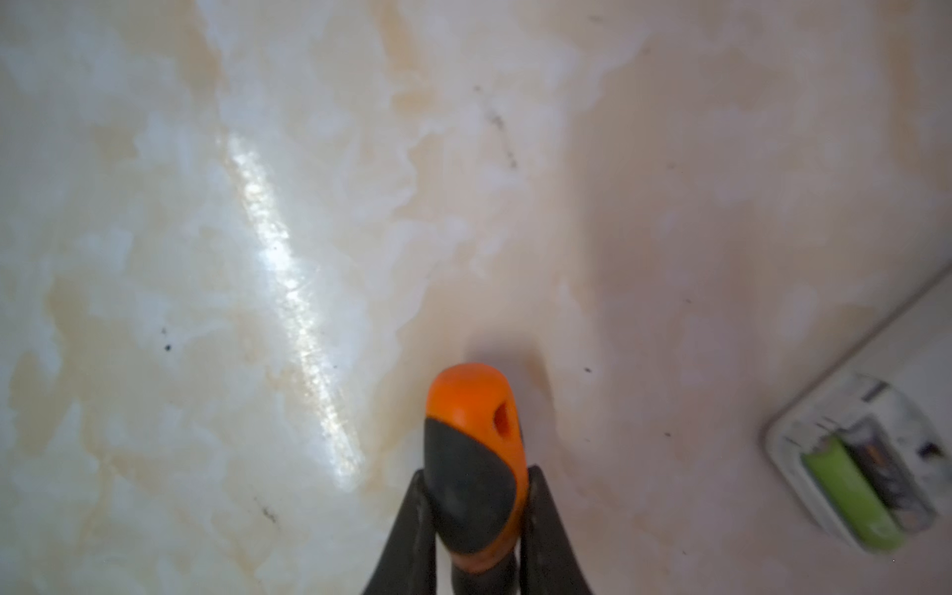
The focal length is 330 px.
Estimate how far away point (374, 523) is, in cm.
10.8
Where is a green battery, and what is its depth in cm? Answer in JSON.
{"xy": [838, 476], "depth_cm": 10.2}
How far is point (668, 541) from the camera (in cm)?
11.6
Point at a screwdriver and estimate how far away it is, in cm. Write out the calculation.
Pixel: (474, 453)
Edges: (423, 478), (528, 478)
Span in the image = 528 − 423 = 105 px
Actual span ≈ 2.4 cm
Depth = focal length × actual span ÷ span in the image = 330 × 2.4 ÷ 105 = 7.5 cm
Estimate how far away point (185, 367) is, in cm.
9.7
